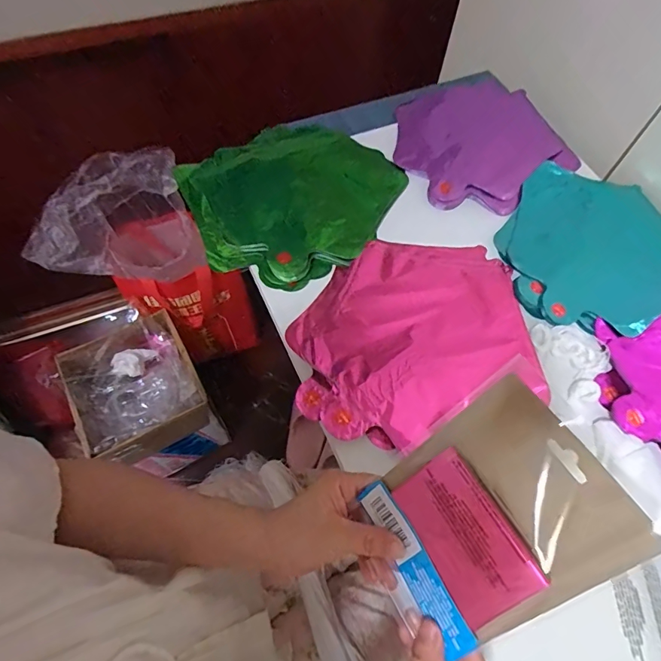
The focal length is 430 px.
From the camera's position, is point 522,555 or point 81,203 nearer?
point 522,555

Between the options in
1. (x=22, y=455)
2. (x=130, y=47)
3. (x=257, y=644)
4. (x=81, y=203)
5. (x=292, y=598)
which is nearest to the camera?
(x=22, y=455)

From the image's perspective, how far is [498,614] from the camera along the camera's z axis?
9.93 inches

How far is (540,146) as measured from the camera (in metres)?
0.600

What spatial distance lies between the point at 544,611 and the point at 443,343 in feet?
0.820

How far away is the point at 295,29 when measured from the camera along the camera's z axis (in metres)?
0.838

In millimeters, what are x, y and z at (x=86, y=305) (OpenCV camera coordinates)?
(-740, -76, 1313)

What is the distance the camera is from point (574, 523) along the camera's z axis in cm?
24.4

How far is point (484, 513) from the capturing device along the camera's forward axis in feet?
0.865

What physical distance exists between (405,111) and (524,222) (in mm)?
259

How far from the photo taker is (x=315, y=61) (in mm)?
917

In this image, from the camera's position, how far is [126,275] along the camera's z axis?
35.46 inches

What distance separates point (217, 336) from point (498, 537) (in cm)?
97.2

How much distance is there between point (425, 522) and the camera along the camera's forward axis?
288mm

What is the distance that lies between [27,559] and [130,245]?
880 mm

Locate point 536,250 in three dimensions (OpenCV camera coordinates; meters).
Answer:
(0.250, -0.097, 0.525)

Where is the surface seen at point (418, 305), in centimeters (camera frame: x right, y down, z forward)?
(9.5, -2.7, 46.8)

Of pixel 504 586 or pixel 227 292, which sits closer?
pixel 504 586

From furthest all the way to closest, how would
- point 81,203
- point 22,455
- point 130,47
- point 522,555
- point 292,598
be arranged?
point 81,203 → point 130,47 → point 292,598 → point 22,455 → point 522,555

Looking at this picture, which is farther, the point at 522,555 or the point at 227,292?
the point at 227,292

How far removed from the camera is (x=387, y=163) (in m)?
0.595

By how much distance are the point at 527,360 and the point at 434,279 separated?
0.130 meters

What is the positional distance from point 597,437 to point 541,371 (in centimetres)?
7.7
